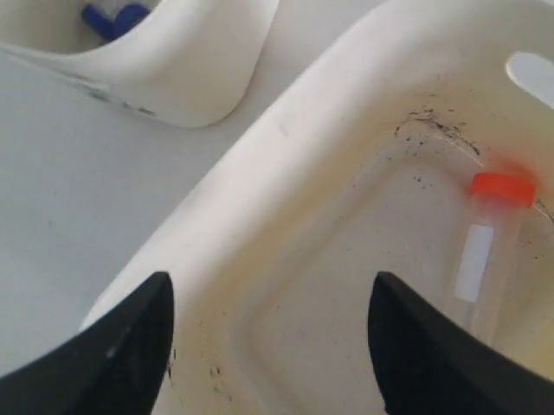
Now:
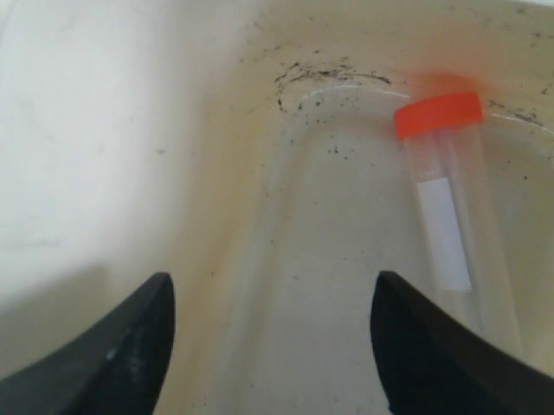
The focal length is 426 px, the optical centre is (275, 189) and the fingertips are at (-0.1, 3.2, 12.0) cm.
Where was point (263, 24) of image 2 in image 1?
[442, 78]
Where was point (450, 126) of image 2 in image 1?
[509, 199]
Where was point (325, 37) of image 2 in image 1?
[465, 104]
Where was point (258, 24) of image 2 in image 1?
[439, 76]
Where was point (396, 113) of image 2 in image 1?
[478, 174]
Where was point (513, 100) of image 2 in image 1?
[552, 206]
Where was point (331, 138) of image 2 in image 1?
[419, 170]
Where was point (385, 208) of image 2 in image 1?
[435, 232]
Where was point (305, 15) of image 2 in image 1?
[469, 87]
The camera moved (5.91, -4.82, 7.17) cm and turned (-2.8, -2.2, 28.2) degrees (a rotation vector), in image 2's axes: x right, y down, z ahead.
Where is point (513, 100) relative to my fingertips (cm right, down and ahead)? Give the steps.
Match in image 1: (552, 206)
Lens distortion: small
Without the rotation = (552, 206) rotated by (2.8, 2.2, -28.2) degrees = (546, 45)
Disparity in y = 45 − 100 = -55 px
Pixels from centre = 45 − 189 = -144 px
Depth = (focal length × move down − pixels from centre × move ahead) / disparity = (426 × (-4.82) − (-144) × 7.17) / (-55) = (-2053.32 − (-1032.48)) / (-55) = -1020.84 / (-55) = 18.6 cm
Right of the camera ≈ 10.3 cm
Down from the camera ≈ -3.8 cm
Offset = (right, down, depth) − fingertips = (10.3, -3.8, 18.6) − (-0.1, 3.2, 12.0) = (10.4, -7.0, 6.6) cm
Between the fingers? no
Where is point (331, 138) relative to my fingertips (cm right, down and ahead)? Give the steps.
Match in image 1: (419, 170)
Lens distortion: small
Without the rotation = (419, 170) rotated by (2.8, 2.2, -28.2) degrees = (406, 78)
Disparity in x = 406 − 331 = 75 px
Pixels from centre = 406 − 275 = 131 px
Depth = (focal length × move right − pixels from centre × move ahead) / disparity = (426 × 5.91 − 131 × 7.17) / 75 = (2517.66 − 939.27) / 75 = 1578.39 / 75 = 21.0 cm
Right of the camera = (x − centre x) × depth / focal length = (331 − 275) × 21.0 / 426 = 2.8 cm
Down from the camera = (y − centre y) × depth / focal length = (138 − 189) × 21.0 / 426 = -2.5 cm
Offset = (right, down, depth) − fingertips = (2.8, -2.5, 21.0) − (-0.1, 3.2, 12.0) = (2.9, -5.7, 9.0) cm
Between the fingers? no
